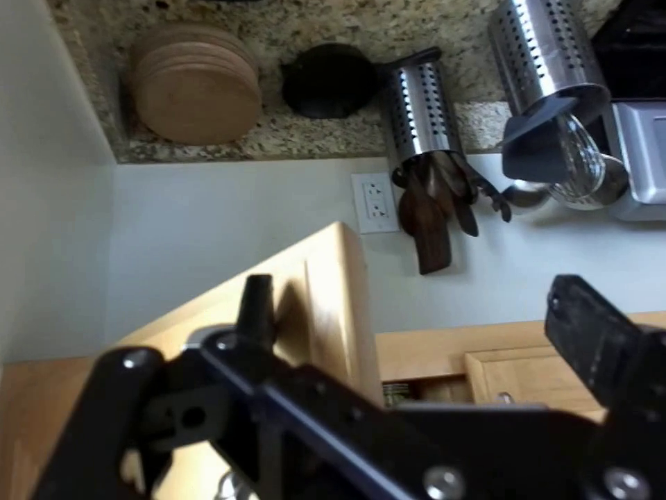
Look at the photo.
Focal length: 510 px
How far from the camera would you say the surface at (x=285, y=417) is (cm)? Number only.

8.8

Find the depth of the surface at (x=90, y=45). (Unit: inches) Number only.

24.7

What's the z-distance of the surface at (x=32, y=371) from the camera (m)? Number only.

0.395

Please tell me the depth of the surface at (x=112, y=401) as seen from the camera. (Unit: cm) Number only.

9.3

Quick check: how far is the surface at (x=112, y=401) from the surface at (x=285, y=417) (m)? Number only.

0.033

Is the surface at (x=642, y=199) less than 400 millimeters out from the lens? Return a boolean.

False

